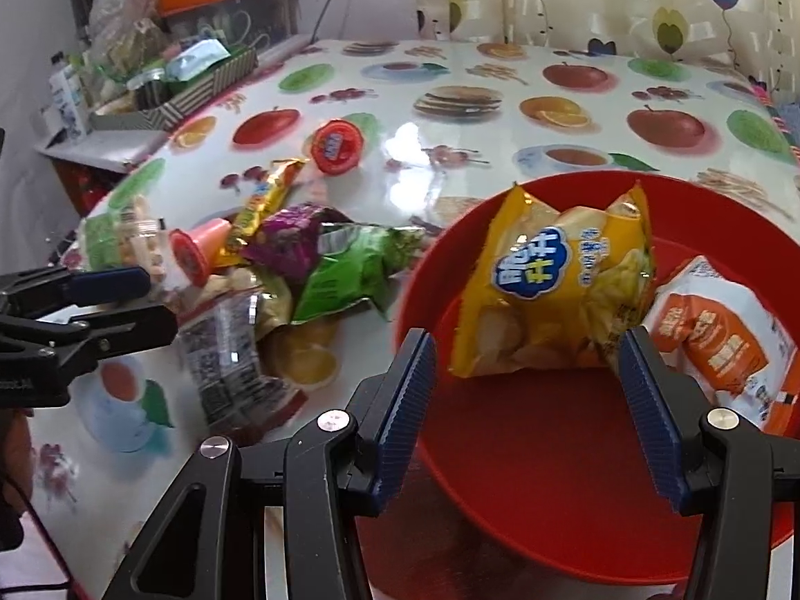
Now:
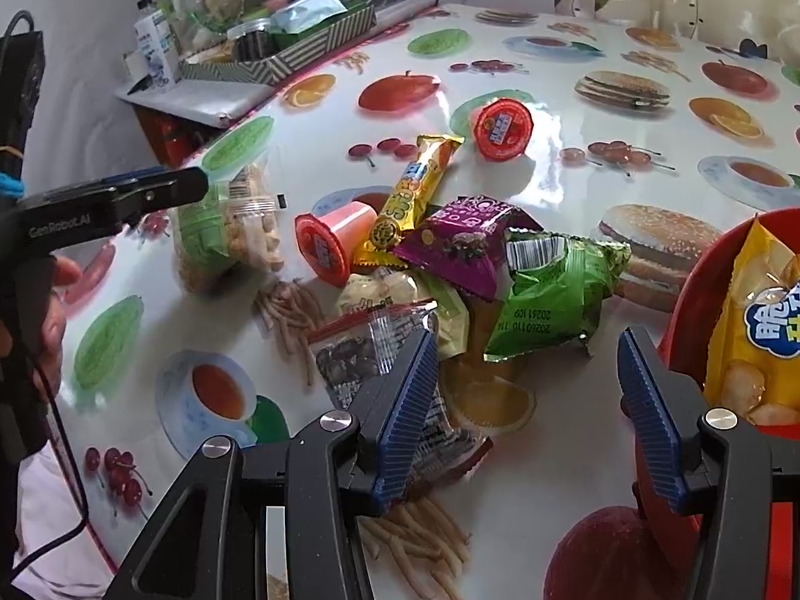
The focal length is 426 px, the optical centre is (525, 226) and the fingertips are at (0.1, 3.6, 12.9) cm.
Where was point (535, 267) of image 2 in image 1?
[337, 251]
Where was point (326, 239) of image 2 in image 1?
[189, 247]
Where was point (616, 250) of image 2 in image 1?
[408, 232]
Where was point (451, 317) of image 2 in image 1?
[277, 298]
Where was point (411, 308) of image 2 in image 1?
[245, 292]
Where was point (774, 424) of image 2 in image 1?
[543, 367]
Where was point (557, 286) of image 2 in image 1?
[343, 261]
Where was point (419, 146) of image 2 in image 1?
[271, 169]
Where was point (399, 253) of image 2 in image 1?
[243, 254]
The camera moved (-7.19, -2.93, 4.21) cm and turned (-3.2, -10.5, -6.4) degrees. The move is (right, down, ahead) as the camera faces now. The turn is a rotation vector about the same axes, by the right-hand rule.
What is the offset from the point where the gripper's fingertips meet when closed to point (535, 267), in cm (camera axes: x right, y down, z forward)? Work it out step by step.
Same point in image 1: (337, 251)
Lens distortion: too large to triangulate
Depth by eye ~ 21.0 cm
Right of the camera = (x - centre x) * depth / focal length = (535 - 525) * 21.0 / 426 = 0.5 cm
Down from the camera = (y - centre y) * depth / focal length = (267 - 226) * 21.0 / 426 = 2.0 cm
From the fingertips = (right, down, depth) - fingertips = (0.5, 2.0, 21.0) - (0.1, 3.6, 12.9) = (0.4, -1.6, 8.1) cm
Between the fingers? no
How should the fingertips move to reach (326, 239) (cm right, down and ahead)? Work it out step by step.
Same point in image 1: (189, 247)
Lens distortion: too large to triangulate
Depth by eye ~ 21.5 cm
Right of the camera ~ -10.9 cm
Down from the camera ~ 0.7 cm
From the fingertips = (right, down, depth) - fingertips = (-10.9, 0.7, 21.5) - (0.1, 3.6, 12.9) = (-11.0, -2.9, 8.6) cm
Between the fingers? no
